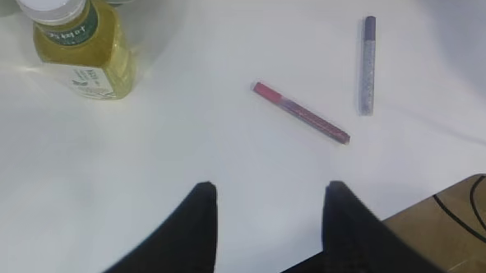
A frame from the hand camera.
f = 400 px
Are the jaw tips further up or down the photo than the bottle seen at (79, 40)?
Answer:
Down
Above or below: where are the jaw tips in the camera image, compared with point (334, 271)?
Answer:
Above
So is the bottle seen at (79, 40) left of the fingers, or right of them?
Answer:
Left
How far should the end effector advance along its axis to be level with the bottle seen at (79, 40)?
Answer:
7.8 in
